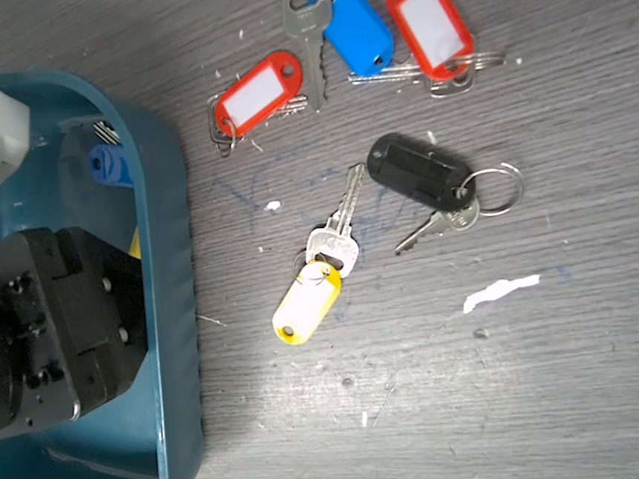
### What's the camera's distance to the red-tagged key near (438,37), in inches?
8.4 in

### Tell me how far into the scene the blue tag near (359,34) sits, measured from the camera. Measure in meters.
0.223 m

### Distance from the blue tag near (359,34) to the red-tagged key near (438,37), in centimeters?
3.4 cm

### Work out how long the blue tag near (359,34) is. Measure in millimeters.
37 mm

